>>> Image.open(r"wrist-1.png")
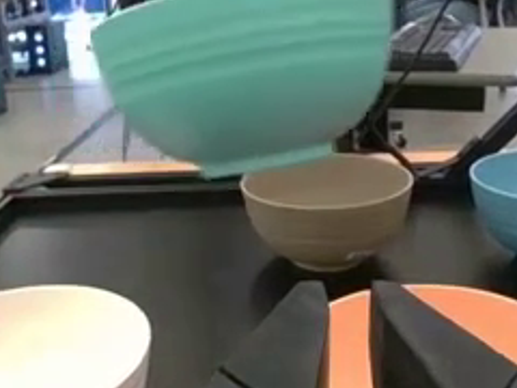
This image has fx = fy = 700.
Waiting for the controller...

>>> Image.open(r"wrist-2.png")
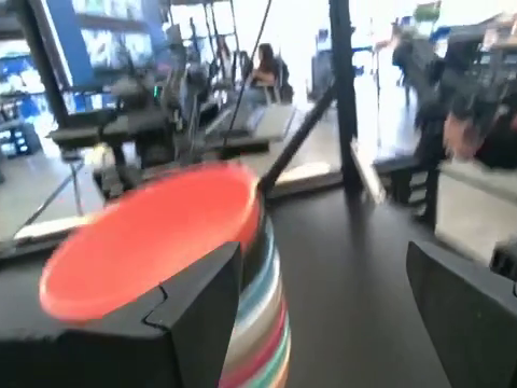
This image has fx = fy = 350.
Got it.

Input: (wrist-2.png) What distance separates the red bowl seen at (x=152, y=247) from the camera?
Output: 29.1 cm
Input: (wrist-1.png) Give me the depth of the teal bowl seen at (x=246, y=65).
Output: 28.9 cm
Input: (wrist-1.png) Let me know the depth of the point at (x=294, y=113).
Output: 30.7 cm
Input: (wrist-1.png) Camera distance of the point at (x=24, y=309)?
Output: 43.5 cm
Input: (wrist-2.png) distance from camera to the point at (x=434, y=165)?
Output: 79.5 cm
